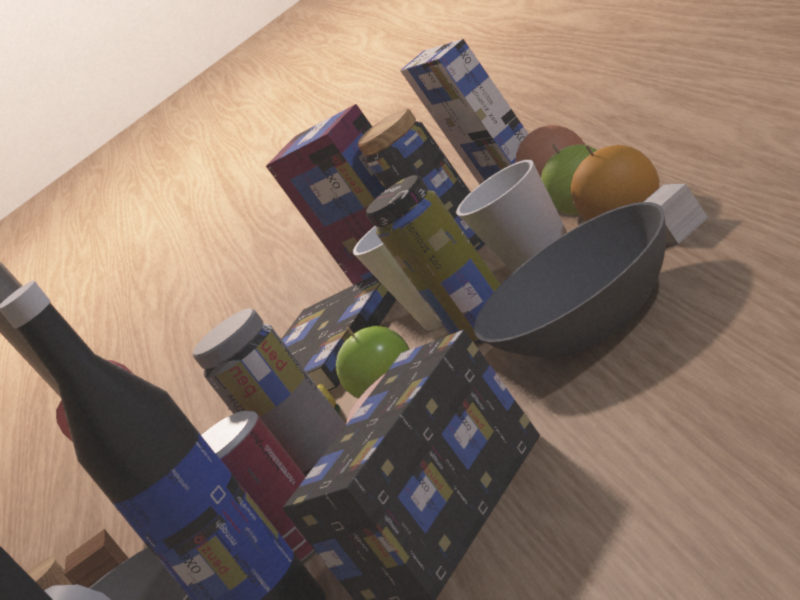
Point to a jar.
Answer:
(269, 386)

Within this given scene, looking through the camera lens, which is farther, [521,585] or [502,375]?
[502,375]

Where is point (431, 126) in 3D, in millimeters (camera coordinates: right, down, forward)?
(42, -232, 2335)

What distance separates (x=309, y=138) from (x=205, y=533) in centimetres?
66.0

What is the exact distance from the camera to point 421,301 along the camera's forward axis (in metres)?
1.578

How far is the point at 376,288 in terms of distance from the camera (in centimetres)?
173.2

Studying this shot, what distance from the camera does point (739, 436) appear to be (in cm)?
105.6

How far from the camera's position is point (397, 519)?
1.119m

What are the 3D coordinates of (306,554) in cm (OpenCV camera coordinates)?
(-7.0, 19.0, 130.9)

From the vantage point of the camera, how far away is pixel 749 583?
91.2cm

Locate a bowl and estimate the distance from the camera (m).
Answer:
(576, 281), 1.413 m

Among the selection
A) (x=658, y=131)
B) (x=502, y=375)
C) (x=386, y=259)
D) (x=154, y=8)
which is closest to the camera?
(x=502, y=375)

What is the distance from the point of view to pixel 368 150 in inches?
66.60

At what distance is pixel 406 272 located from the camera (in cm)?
147.2

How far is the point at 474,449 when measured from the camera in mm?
1188

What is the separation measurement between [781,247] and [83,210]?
2.720 m

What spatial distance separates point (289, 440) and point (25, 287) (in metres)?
0.301

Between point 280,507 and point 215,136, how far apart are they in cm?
228.0

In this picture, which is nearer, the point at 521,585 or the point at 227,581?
the point at 521,585
